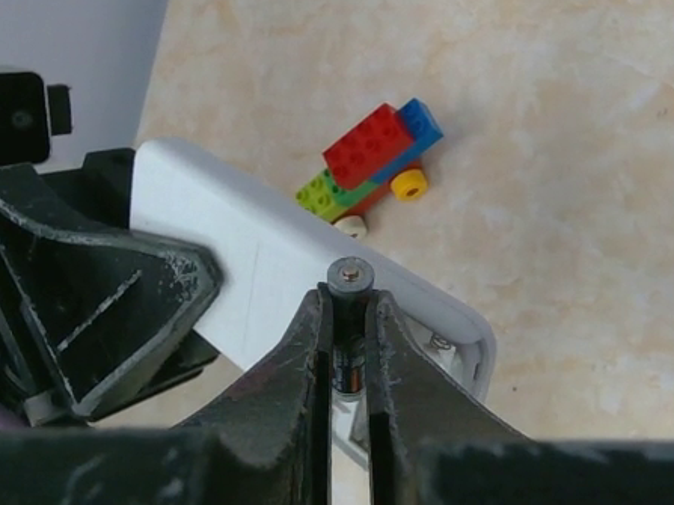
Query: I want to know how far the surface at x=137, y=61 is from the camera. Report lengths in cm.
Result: 78.9 cm.
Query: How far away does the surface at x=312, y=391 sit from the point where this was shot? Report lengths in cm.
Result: Around 9.3 cm.
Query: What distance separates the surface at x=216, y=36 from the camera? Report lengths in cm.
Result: Roughly 68.9 cm.
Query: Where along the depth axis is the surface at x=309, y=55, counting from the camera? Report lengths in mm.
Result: Its depth is about 607 mm.
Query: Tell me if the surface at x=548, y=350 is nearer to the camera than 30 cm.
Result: Nope
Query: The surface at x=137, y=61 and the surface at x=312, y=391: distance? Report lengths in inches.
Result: The distance is about 30.6 in.
